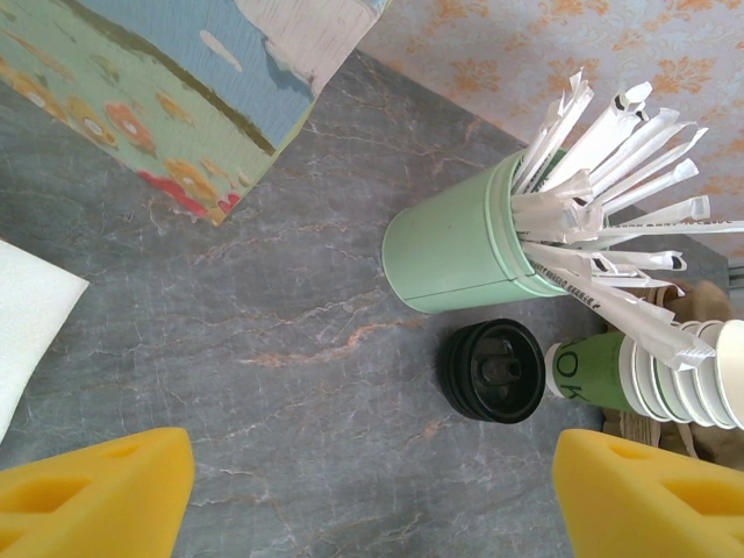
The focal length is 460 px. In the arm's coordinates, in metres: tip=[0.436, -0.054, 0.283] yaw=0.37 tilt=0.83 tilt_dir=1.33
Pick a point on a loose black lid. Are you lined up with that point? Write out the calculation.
Loose black lid: at (489, 370)
Going straight down, the gripper lands at: (174, 394)
Gap right in the image ≈ 0.253 m
Gap up in the image ≈ 0.014 m
Image right, in the arm's axes = (cos(yaw), sin(yaw)) = (cos(0.37), sin(0.37)) = (0.932, 0.362)
Image up, in the arm's axes = (-sin(yaw), cos(yaw)) = (-0.362, 0.932)
Move = gap right * image right + gap up * image up = 0.253 * (0.932, 0.362) + 0.014 * (-0.362, 0.932) = (0.231, 0.105) m
Target = tip + move = (0.436, -0.054) + (0.231, 0.105) = (0.667, 0.051) m
Distance to move = sqrt(0.231^2 + 0.105^2) = 0.254 m
Lined up (within 0.02 m)? 0.254 >= 0.02, so no
